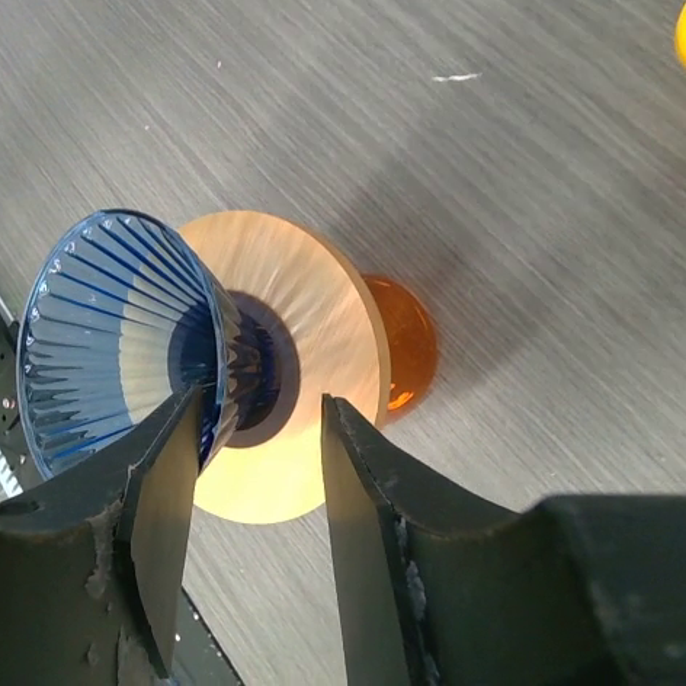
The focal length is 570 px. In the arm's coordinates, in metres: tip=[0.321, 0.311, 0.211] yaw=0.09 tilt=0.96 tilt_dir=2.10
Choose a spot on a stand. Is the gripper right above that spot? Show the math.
Stand: at (260, 403)
Where the gripper would land: (341, 384)
Gap right in the picture ≈ -0.032 m
Gap up in the picture ≈ -0.009 m
Picture right, in the arm's axes = (cos(yaw), sin(yaw)) = (cos(0.09), sin(0.09)) = (0.996, 0.090)
Picture up, in the arm's axes = (-sin(yaw), cos(yaw)) = (-0.090, 0.996)
Move = gap right × picture right + gap up × picture up = -0.032 × (0.996, 0.090) + (-0.009) × (-0.090, 0.996) = (-0.031, -0.012) m
Goal = tip + move = (0.321, 0.311) + (-0.031, -0.012) = (0.290, 0.299) m
Distance to move = √((-0.031)² + (-0.012)²) = 0.033 m
Lined up (within 0.02 m)? 0.033 ≥ 0.02, so no
